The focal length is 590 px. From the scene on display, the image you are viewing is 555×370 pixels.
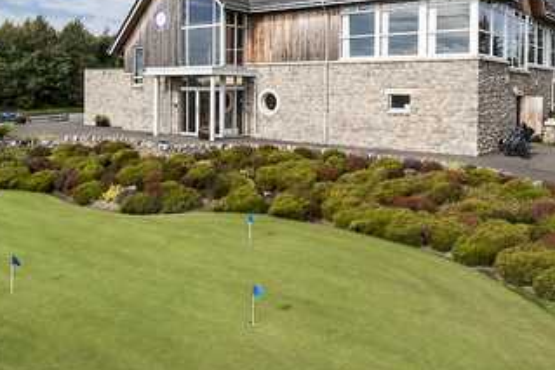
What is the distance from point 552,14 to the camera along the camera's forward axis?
1266 inches

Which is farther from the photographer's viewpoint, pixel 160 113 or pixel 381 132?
pixel 160 113

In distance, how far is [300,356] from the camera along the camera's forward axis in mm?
7383

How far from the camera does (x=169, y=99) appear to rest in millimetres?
31623

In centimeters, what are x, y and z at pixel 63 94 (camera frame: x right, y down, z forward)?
(-2318, -984, 6250)

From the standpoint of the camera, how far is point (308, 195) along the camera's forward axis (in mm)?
16141

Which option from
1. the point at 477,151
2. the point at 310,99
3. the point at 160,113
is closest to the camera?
the point at 477,151

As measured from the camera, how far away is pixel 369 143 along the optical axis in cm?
2526

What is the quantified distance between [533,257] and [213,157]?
41.3ft

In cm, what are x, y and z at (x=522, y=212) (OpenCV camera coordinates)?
(556, 60, 1371)

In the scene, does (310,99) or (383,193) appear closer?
(383,193)

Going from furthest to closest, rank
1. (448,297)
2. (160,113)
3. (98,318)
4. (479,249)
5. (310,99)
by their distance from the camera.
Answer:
1. (160,113)
2. (310,99)
3. (479,249)
4. (448,297)
5. (98,318)

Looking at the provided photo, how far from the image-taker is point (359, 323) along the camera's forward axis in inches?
334

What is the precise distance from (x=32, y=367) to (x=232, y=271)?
166 inches

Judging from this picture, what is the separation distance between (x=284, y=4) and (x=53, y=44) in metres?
47.8

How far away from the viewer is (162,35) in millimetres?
30535

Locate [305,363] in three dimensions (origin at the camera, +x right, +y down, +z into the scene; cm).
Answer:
(32, 212, 721)

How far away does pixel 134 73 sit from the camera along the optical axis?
109 feet

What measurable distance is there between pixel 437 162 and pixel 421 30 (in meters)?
7.03

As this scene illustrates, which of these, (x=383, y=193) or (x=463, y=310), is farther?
(x=383, y=193)

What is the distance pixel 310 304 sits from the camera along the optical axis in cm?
915

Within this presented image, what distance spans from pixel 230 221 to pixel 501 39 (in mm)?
15875

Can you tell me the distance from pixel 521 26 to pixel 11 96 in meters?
48.7
